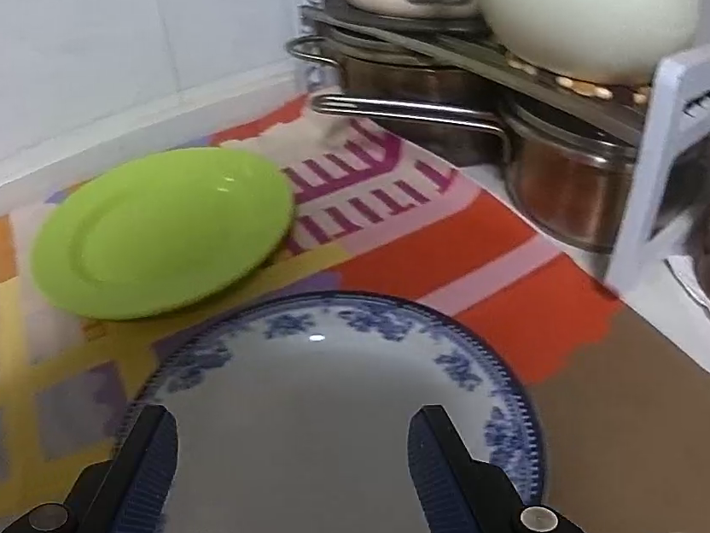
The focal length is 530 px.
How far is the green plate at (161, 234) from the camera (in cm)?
41.2
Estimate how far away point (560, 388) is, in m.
0.264
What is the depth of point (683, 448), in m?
0.218
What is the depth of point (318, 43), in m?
0.494
